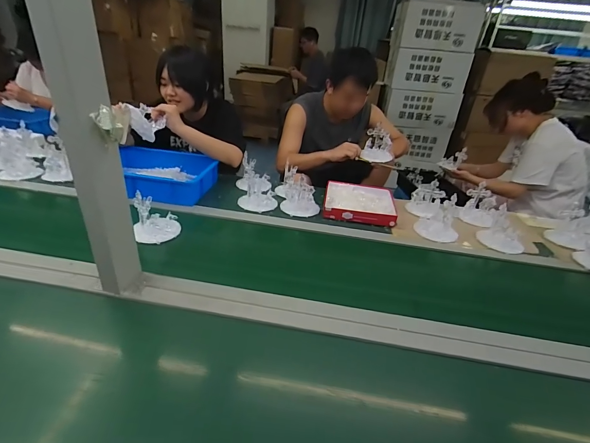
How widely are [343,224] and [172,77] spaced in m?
0.787

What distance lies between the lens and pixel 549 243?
3.395ft

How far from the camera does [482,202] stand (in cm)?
114.4

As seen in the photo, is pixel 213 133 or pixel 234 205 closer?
pixel 234 205

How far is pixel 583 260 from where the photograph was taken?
95.9 centimetres

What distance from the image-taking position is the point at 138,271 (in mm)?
736

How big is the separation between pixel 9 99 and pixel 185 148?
46.78 inches

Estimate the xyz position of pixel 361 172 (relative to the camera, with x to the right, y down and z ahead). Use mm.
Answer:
(321, -234, 1551)

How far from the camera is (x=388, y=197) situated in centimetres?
120.2

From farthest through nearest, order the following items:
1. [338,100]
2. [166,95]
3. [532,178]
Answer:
[532,178], [338,100], [166,95]

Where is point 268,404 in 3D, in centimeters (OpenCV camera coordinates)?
(-7.2, 50.3, 88.8)

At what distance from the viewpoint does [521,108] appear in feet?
4.889

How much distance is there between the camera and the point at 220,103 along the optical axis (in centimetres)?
136.0

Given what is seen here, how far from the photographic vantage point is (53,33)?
44.8 centimetres

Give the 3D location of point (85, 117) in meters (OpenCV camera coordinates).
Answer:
(-0.336, -0.167, 0.517)

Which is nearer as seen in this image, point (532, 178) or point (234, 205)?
point (234, 205)

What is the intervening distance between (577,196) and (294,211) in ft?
4.334

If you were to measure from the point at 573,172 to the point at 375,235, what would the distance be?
3.506 feet

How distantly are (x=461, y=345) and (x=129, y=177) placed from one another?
116.1 centimetres

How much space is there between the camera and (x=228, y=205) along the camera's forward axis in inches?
42.11

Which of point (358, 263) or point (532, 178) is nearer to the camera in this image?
point (358, 263)

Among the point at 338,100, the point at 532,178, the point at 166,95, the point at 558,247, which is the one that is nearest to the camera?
the point at 558,247

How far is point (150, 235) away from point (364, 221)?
25.14 inches
